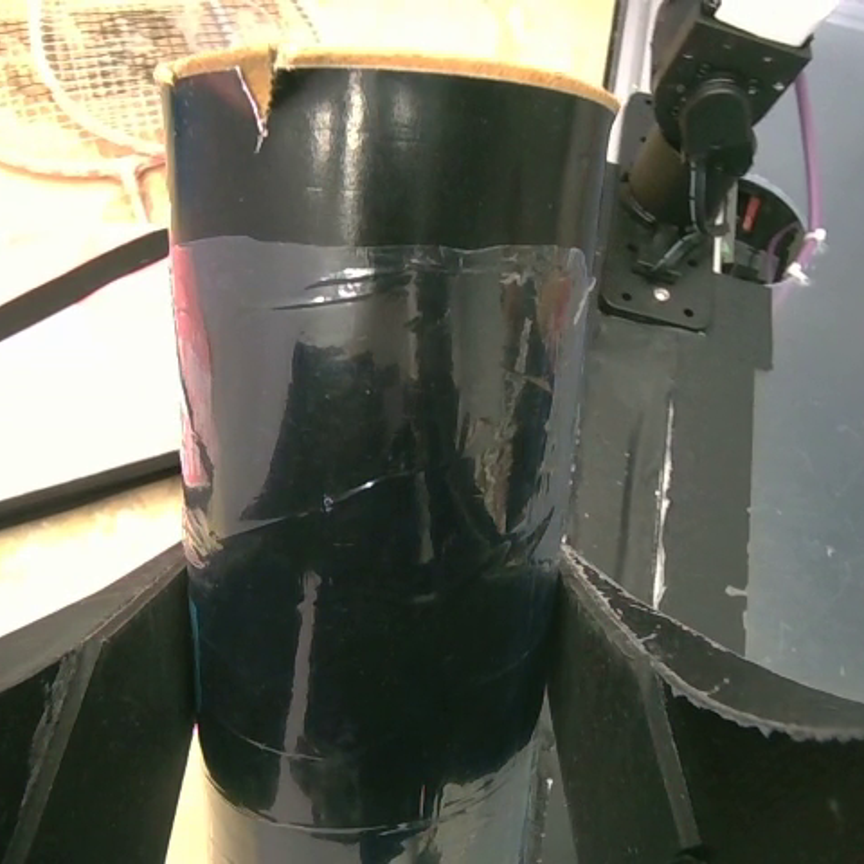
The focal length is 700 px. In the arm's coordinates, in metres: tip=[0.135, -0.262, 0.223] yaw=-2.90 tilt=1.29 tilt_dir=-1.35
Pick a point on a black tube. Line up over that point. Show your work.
Black tube: at (378, 360)
Going straight down, the gripper lands at: (377, 553)
Gap right in the image ≈ -0.002 m
Gap up in the image ≈ 0.003 m
Image right, in the arm's axes = (cos(yaw), sin(yaw)) = (cos(-2.90), sin(-2.90)) = (-0.971, -0.239)
Image up, in the arm's axes = (-sin(yaw), cos(yaw)) = (0.239, -0.971)
Move = gap right · image right + gap up · image up = -0.002 · (-0.971, -0.239) + 0.003 · (0.239, -0.971) = (0.003, -0.002) m
Target = tip + move = (0.135, -0.262) + (0.003, -0.002) = (0.138, -0.264) m
Distance to move = √(0.003² + (-0.002)²) = 0.004 m
Lined up to begin with (within 0.02 m)? 0.004 < 0.02, so yes
